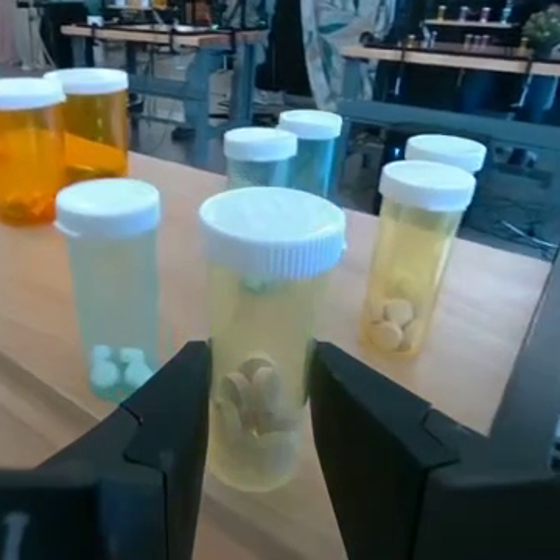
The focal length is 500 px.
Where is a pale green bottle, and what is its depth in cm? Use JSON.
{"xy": [109, 288], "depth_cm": 13.6}
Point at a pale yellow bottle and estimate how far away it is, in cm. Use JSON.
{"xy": [262, 350], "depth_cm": 10.1}
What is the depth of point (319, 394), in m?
0.098
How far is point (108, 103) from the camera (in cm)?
27.6
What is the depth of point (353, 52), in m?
3.028
